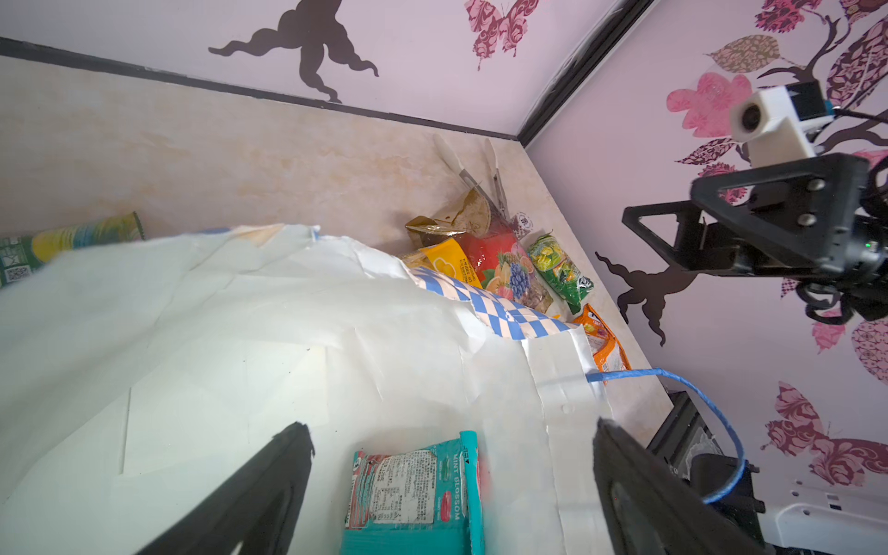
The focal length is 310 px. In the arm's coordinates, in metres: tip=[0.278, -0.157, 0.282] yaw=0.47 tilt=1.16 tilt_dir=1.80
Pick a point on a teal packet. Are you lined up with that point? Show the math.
Teal packet: at (414, 505)
Spot straight below the gripper: (304, 486)
Gap right in the image ≈ 0.081 m
Gap up in the image ≈ -0.014 m
Image right, in the arm's axes = (cos(yaw), sin(yaw)) = (cos(0.47), sin(0.47)) = (0.892, 0.453)
Image up, in the arm's axes = (-sin(yaw), cos(yaw)) = (-0.453, 0.892)
Move = gap right × image right + gap up × image up = 0.081 × (0.892, 0.453) + (-0.014) × (-0.453, 0.892) = (0.079, 0.024) m
New position = tip + move = (0.278, -0.157) + (0.079, 0.024) = (0.357, -0.133) m
Length of the move = √(0.079² + 0.024²) = 0.083 m
Lined up (within 0.02 m)? 0.083 ≥ 0.02, so no
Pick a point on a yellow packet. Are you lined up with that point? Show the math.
Yellow packet: at (442, 257)
Spot straight below the gripper: (304, 486)
Gap right in the image ≈ 0.099 m
Gap up in the image ≈ 0.229 m
Image right, in the arm's axes = (cos(yaw), sin(yaw)) = (cos(0.47), sin(0.47)) = (0.892, 0.453)
Image up, in the arm's axes = (-sin(yaw), cos(yaw)) = (-0.453, 0.892)
Move = gap right × image right + gap up × image up = 0.099 × (0.892, 0.453) + 0.229 × (-0.453, 0.892) = (-0.015, 0.249) m
New position = tip + move = (0.278, -0.157) + (-0.015, 0.249) = (0.263, 0.092) m
Length of the move = √((-0.015)² + 0.249²) = 0.249 m
Lined up (within 0.02 m)? 0.249 ≥ 0.02, so no
